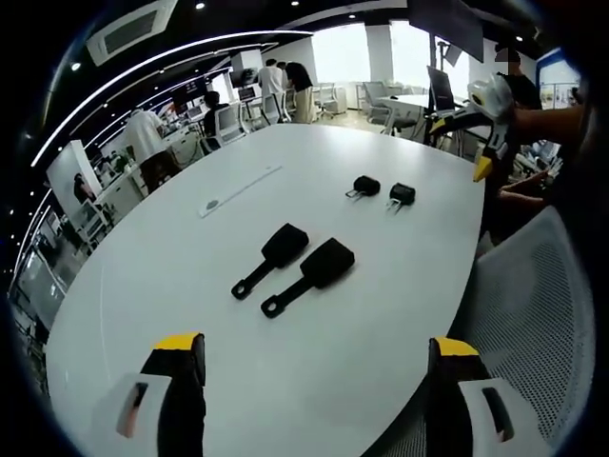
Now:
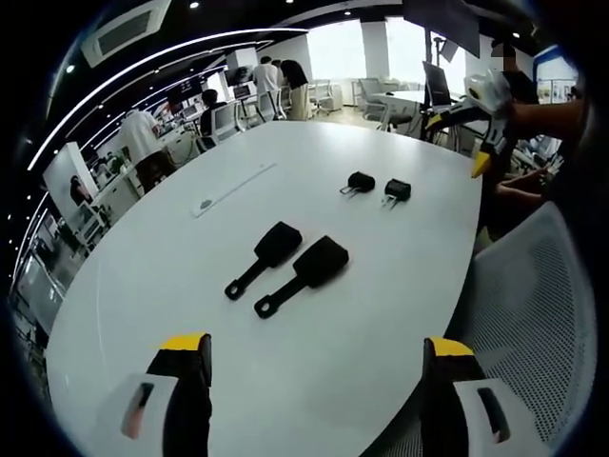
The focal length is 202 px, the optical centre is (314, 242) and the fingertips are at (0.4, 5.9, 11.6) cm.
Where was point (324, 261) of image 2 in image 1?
[331, 263]
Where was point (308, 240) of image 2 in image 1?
[315, 242]
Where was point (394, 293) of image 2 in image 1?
[398, 295]
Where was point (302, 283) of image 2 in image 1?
[308, 284]
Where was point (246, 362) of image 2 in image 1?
[252, 361]
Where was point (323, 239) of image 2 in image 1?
[329, 241]
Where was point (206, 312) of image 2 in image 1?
[211, 312]
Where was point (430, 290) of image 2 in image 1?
[433, 293]
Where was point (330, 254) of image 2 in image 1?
[336, 256]
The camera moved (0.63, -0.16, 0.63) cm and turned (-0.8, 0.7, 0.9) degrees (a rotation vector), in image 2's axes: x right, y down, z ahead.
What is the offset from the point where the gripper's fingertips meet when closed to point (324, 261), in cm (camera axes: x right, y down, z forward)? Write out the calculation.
Same point in image 1: (331, 263)
Lens distortion: small
Corrected for the turn = (331, 263) rotated by (0.8, -0.7, -0.9) degrees = (329, 260)
Disparity in x = 329 − 324 = 5 px, too small to triangulate
Estimated depth ≈ 27.8 cm
Right of the camera = (x − centre x) × depth ÷ focal length = (324 − 314) × 27.8 ÷ 202 = 1.4 cm
Down from the camera = (y − centre y) × depth ÷ focal length = (261 − 242) × 27.8 ÷ 202 = 2.6 cm
Offset = (right, down, depth) − fingertips = (1.4, 2.6, 27.8) − (0.4, 5.9, 11.6) = (1.0, -3.3, 16.2) cm
Between the fingers? no
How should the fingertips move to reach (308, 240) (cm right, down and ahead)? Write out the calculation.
Same point in image 1: (315, 242)
Lens distortion: small
Corrected for the turn = (315, 242) rotated by (0.8, -0.7, -0.9) degrees = (313, 239)
Disparity in x = 313 − 308 = 5 px, too small to triangulate
Estimated depth ≈ 34.5 cm
Right of the camera = (x − centre x) × depth ÷ focal length = (308 − 314) × 34.5 ÷ 202 = -1.0 cm
Down from the camera = (y − centre y) × depth ÷ focal length = (240 − 242) × 34.5 ÷ 202 = -0.3 cm
Offset = (right, down, depth) − fingertips = (-1.0, -0.3, 34.5) − (0.4, 5.9, 11.6) = (-1.4, -6.2, 22.9) cm
Between the fingers? no
